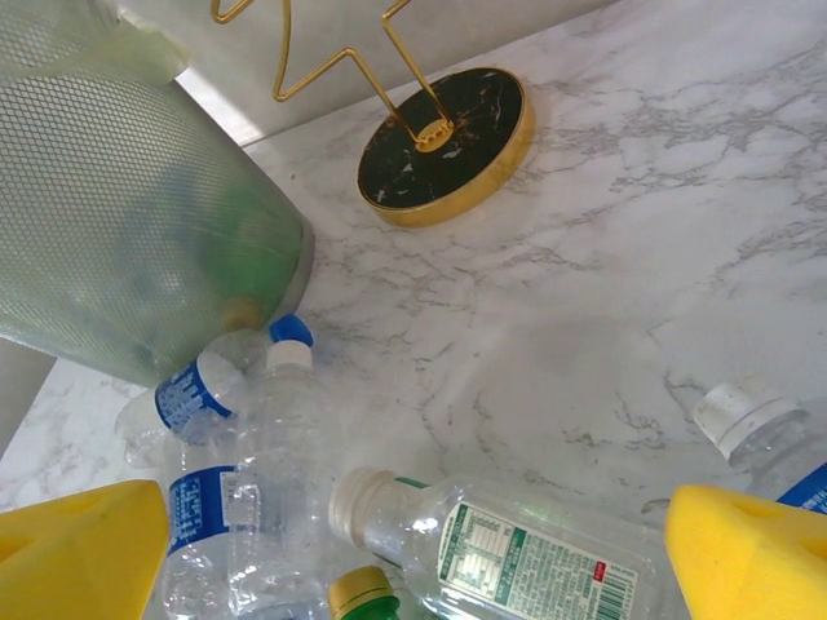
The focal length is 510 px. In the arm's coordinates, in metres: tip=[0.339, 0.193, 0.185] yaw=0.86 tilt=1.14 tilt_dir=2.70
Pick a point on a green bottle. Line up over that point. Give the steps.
Green bottle: at (359, 594)
Spot straight below the gripper: (583, 591)
Gap right in the image ~ -0.105 m
Gap up in the image ~ 0.009 m
Image right, in the arm's axes = (cos(yaw), sin(yaw)) = (cos(0.86), sin(0.86)) = (0.652, 0.758)
Image up, in the arm's axes = (-sin(yaw), cos(yaw)) = (-0.758, 0.652)
Move = gap right * image right + gap up * image up = -0.105 * (0.652, 0.758) + 0.009 * (-0.758, 0.652) = (-0.075, -0.074) m
New position = tip + move = (0.339, 0.193) + (-0.075, -0.074) = (0.264, 0.119) m
Length of the move = sqrt((-0.075)**2 + (-0.074)**2) = 0.105 m
Already lined up (within 0.02 m)? 0.105 >= 0.02, so no
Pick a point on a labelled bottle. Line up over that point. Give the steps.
Labelled bottle: at (763, 432)
Spot straight below the gripper: (583, 591)
Gap right in the image ~ 0.069 m
Gap up in the image ~ 0.047 m
Image right, in the arm's axes = (cos(yaw), sin(yaw)) = (cos(0.86), sin(0.86)) = (0.652, 0.758)
Image up, in the arm's axes = (-sin(yaw), cos(yaw)) = (-0.758, 0.652)
Move = gap right * image right + gap up * image up = 0.069 * (0.652, 0.758) + 0.047 * (-0.758, 0.652) = (0.009, 0.083) m
New position = tip + move = (0.339, 0.193) + (0.009, 0.083) = (0.348, 0.276) m
Length of the move = sqrt(0.009**2 + 0.083**2) = 0.083 m
Already lined up (within 0.02 m)? 0.083 >= 0.02, so no
